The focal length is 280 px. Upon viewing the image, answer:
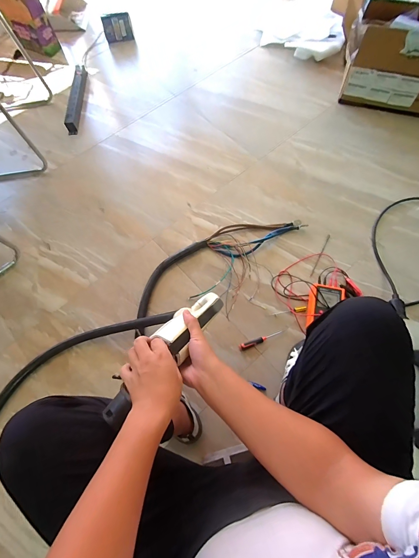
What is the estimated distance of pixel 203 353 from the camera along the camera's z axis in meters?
0.476

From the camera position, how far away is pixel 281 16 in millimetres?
1711

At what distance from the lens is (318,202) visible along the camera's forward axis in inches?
45.46

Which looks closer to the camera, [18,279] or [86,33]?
[18,279]

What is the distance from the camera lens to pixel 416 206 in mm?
1156

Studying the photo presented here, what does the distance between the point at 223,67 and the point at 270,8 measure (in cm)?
58.4

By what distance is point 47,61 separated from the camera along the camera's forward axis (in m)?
1.751

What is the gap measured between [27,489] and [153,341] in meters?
0.267

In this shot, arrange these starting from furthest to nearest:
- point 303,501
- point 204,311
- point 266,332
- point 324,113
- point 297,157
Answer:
point 324,113 > point 297,157 > point 266,332 > point 204,311 > point 303,501

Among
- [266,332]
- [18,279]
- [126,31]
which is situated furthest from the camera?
[126,31]

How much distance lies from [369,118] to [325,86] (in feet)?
0.989

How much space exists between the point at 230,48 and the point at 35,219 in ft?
4.988

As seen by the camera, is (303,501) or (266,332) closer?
(303,501)

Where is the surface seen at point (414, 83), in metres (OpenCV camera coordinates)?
(0.916, -0.876, 1.251)

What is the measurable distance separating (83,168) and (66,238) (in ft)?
1.339

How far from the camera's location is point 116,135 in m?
1.418

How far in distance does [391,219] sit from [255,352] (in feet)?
2.656

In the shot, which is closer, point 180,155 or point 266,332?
point 266,332

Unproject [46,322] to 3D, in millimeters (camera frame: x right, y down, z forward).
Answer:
(-592, 156, 1014)

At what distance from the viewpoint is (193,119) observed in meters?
1.512

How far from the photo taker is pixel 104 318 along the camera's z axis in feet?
3.319

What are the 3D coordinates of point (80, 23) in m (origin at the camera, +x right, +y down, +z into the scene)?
(-0.865, -1.711, 1.870)

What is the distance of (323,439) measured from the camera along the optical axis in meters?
0.387
